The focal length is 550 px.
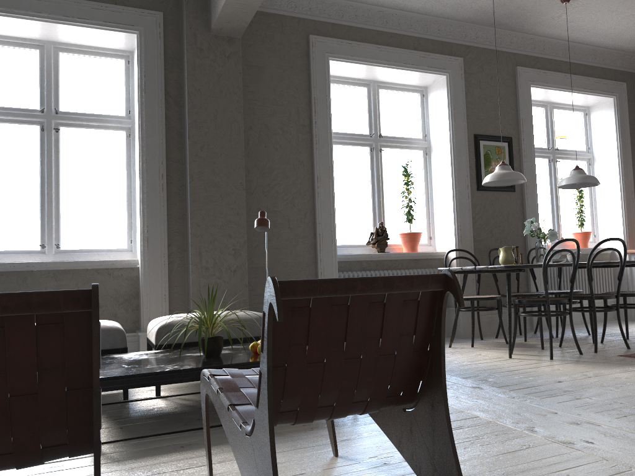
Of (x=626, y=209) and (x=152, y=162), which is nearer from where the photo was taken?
(x=152, y=162)

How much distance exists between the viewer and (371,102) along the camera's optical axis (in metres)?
5.88

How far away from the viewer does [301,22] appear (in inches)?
204

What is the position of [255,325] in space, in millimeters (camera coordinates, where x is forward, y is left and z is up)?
(3675, 576, -587)

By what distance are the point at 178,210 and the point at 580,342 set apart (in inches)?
147

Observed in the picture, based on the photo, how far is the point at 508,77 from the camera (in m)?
6.19

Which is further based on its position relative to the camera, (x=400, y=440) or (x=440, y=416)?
(x=400, y=440)

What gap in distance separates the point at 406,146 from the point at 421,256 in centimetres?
124

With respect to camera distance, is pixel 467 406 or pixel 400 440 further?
pixel 467 406

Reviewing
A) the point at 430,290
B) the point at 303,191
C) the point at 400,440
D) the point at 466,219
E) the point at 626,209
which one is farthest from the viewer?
the point at 626,209

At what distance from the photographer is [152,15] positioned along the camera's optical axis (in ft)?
15.1

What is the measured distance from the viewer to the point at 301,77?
16.9 feet

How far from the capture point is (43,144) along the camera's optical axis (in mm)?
4573

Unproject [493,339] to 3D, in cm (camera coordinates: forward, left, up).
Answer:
(546, -151, -101)

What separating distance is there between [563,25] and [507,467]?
17.7 feet

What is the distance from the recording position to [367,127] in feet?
19.3

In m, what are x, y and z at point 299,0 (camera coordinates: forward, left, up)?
(5.12, 0.39, 2.22)

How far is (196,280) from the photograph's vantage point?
4418mm

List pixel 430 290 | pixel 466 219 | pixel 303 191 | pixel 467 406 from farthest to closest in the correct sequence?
pixel 466 219, pixel 303 191, pixel 467 406, pixel 430 290

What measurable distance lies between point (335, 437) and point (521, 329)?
429 cm

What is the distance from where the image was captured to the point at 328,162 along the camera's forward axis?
5.16m

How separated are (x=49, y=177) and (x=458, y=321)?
13.2 ft

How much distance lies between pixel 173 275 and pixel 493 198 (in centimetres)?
344
